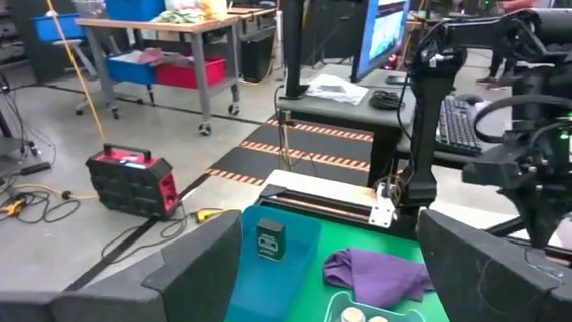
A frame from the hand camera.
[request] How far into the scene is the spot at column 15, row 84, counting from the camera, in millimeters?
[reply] About 4825 mm.
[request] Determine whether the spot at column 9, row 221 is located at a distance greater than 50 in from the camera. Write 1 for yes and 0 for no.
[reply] 1
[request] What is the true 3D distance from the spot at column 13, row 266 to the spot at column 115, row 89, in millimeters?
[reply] Just about 3275 mm.
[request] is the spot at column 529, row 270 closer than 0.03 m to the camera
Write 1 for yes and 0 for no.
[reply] 0
